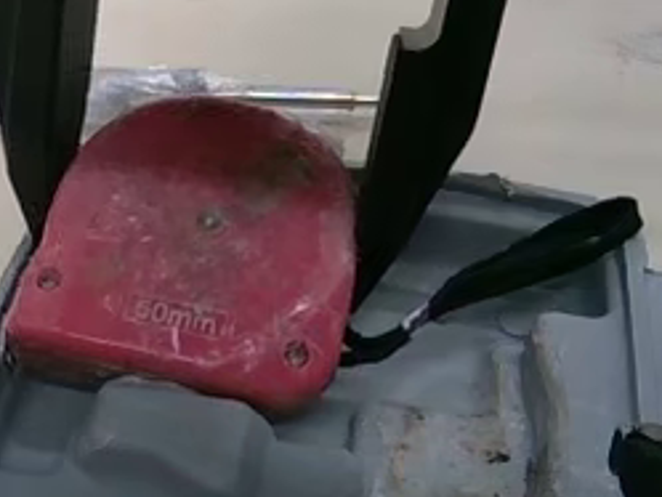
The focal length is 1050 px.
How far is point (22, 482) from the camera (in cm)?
18.4
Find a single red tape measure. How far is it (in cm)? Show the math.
Location: (192, 253)
Endpoints: (46, 218), (355, 274)
Apparent size = sqrt((355 - 46)^2 + (274 - 218)^2) = 314 px
True size: about 5.6 cm
Depth = focal length * true size / apparent size = 1050 * 5.6 / 314 = 18.7 cm
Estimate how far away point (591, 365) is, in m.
0.182
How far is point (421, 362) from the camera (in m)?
0.204
